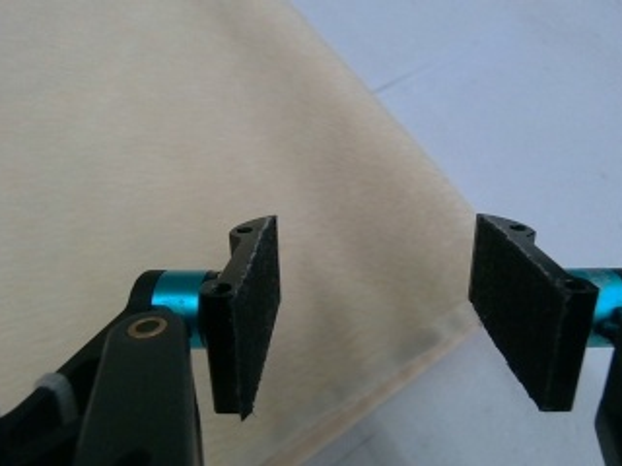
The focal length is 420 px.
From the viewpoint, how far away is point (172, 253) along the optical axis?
0.150 meters

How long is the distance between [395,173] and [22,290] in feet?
0.448

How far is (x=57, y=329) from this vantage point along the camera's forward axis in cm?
13.7

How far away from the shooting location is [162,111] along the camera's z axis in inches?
7.11

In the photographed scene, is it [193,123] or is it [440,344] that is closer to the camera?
[440,344]

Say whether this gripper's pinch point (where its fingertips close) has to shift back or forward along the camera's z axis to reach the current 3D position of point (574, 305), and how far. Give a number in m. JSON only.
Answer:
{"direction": "back", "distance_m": 0.044}

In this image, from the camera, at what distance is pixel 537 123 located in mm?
177

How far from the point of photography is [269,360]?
13.3 cm

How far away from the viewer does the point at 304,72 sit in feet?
0.628

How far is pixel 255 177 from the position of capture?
0.165m

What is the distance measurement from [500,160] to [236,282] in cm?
13.4

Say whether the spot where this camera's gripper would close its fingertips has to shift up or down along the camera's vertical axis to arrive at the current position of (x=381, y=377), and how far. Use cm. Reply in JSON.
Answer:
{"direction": "down", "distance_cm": 3.8}

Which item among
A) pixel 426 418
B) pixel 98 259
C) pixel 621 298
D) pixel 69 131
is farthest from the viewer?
pixel 69 131

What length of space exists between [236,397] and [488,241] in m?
0.063

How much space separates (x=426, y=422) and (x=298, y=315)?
51mm

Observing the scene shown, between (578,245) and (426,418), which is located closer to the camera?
(426,418)

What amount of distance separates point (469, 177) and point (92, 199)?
143mm

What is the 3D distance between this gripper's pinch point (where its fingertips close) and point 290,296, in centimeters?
4.0

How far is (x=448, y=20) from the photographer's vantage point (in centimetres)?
20.9

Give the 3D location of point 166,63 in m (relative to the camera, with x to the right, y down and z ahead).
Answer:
(-0.065, -0.077, 0.194)

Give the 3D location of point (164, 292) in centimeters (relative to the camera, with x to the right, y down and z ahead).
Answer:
(-2.7, 1.1, 7.9)

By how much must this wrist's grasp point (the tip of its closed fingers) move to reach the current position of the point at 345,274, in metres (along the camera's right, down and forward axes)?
(-0.003, 0.008, 0.034)

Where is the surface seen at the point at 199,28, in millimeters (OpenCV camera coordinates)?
(-54, -99, 206)

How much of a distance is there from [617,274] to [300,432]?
0.300 ft

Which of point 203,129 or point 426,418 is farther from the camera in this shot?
point 203,129

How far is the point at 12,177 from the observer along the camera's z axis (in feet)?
0.535

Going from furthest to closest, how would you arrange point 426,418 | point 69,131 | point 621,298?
1. point 69,131
2. point 426,418
3. point 621,298
